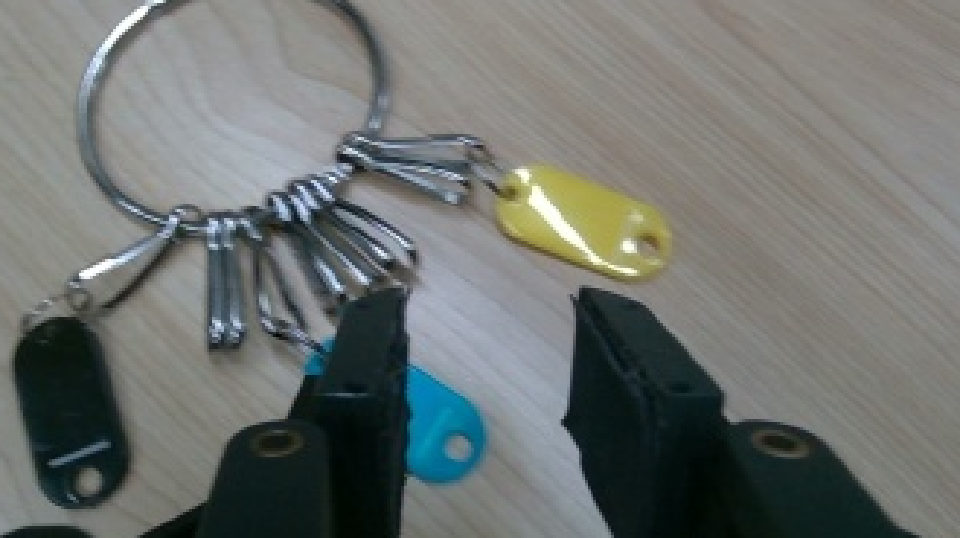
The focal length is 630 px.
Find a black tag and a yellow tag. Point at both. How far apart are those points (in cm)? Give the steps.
Black tag: pixel (71, 405), depth ≈ 15.0 cm
Yellow tag: pixel (586, 219), depth ≈ 16.8 cm
Offset across the image ≈ 13.5 cm
Depth offset = 16.8 - 15.0 = 1.8 cm
Straight-line distance = sqrt(offset across the image^2 + depth offset^2) = sqrt(13.5^2 + 1.8^2) = 13.6 cm
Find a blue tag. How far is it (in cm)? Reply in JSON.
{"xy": [443, 431], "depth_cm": 15.2}
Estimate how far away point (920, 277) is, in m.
0.170
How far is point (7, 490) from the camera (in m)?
0.147
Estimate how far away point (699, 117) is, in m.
0.183
